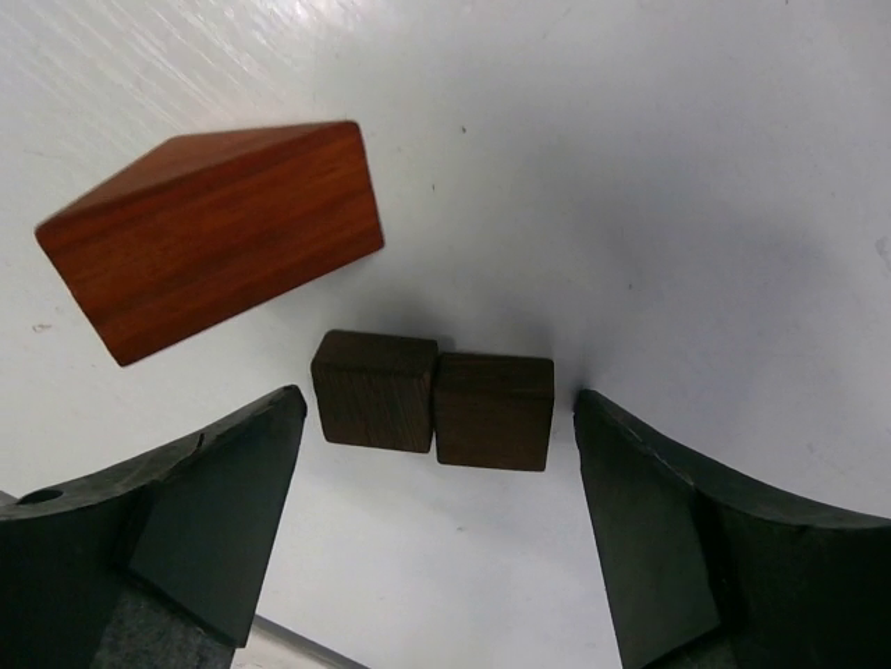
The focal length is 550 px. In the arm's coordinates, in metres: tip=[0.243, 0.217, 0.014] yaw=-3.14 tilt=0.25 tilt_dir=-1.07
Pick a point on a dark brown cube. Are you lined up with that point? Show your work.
Dark brown cube: pixel (372, 379)
Spot straight below the gripper: (437, 399)
Offset right in the picture ≈ -0.014 m
Offset up in the picture ≈ 0.014 m
Picture right, in the arm's axes = (cos(yaw), sin(yaw)) = (cos(-3.14), sin(-3.14)) = (-1.000, -0.002)
Picture up, in the arm's axes = (-sin(yaw), cos(yaw)) = (0.002, -1.000)
Move = offset right × picture right + offset up × picture up = -0.014 × (-1.000, -0.002) + 0.014 × (0.002, -1.000) = (0.014, -0.014) m
Goal = tip + move = (0.243, 0.217) + (0.014, -0.014) = (0.257, 0.203) m
Length of the move = √(0.014² + (-0.014)²) = 0.01980 m
Lined up (within 0.02 m)? 0.01980 < 0.02, so yes
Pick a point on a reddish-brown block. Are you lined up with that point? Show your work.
Reddish-brown block: pixel (217, 222)
Spot straight below the gripper: (437, 399)
Offset right in the picture ≈ -0.036 m
Offset up in the picture ≈ 0.061 m
Picture right, in the arm's axes = (cos(yaw), sin(yaw)) = (cos(-3.14), sin(-3.14)) = (-1.000, -0.002)
Picture up, in the arm's axes = (-sin(yaw), cos(yaw)) = (0.002, -1.000)
Move = offset right × picture right + offset up × picture up = -0.036 × (-1.000, -0.002) + 0.061 × (0.002, -1.000) = (0.036, -0.061) m
Goal = tip + move = (0.243, 0.217) + (0.036, -0.061) = (0.279, 0.156) m
Length of the move = √(0.036² + (-0.061)²) = 0.071 m
Lined up (within 0.02 m)? 0.071 ≥ 0.02, so no
